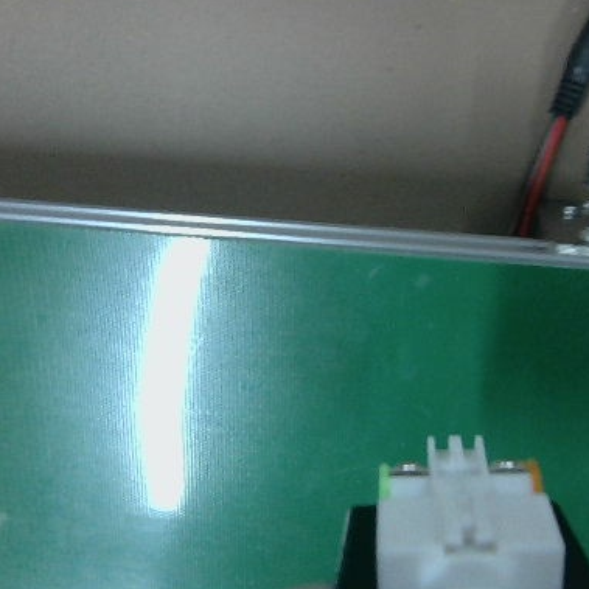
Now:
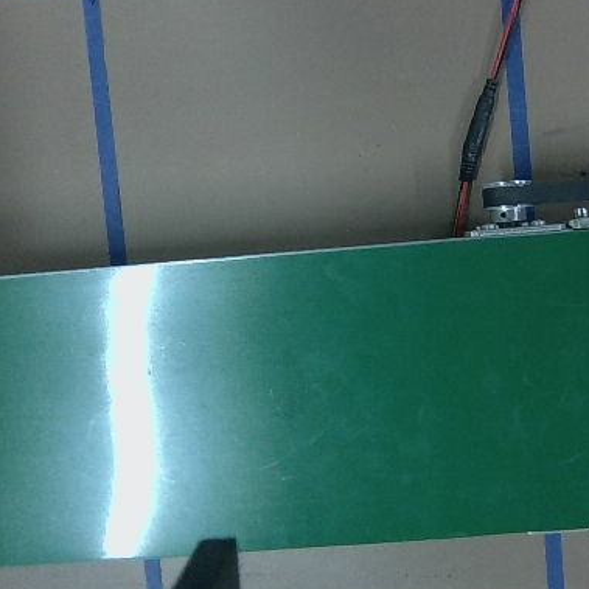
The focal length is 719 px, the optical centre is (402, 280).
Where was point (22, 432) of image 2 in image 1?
out of view
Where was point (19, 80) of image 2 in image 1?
out of view
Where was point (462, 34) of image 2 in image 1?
out of view
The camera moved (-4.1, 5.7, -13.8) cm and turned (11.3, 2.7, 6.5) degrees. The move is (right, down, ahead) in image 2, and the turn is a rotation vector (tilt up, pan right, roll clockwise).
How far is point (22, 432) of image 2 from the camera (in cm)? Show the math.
Same point in image 1: out of view, so can't triangulate
Depth by eye ≈ 37.2 cm
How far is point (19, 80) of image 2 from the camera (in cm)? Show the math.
Same point in image 1: out of view, so can't triangulate
Depth by eye ≈ 42.4 cm
